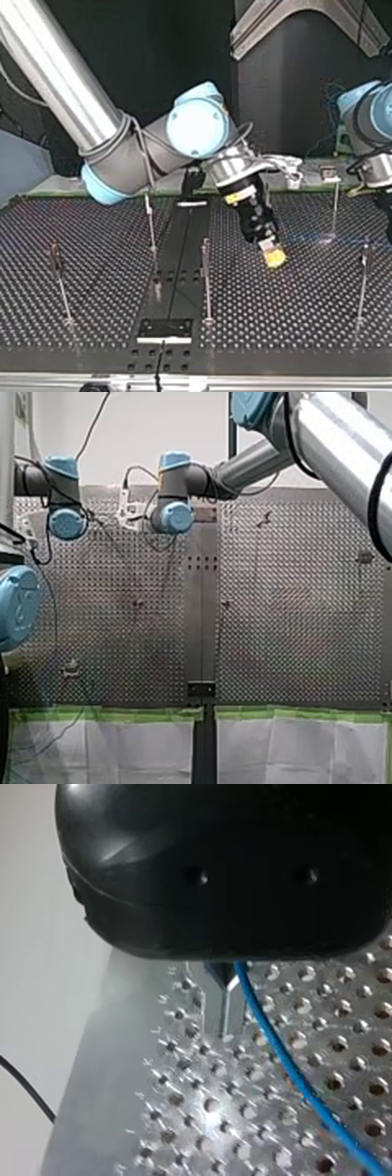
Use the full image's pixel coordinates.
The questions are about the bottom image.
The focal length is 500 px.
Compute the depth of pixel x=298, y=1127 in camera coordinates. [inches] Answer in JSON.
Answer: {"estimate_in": 9.7}
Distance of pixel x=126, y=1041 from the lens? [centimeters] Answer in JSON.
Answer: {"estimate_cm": 29.7}
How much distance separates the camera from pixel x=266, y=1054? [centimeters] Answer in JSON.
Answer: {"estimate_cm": 26.8}
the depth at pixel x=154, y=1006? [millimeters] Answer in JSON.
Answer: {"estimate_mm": 302}
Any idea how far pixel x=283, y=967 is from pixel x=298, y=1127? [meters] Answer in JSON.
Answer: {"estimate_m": 0.090}
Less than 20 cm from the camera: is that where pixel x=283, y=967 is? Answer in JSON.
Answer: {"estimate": false}
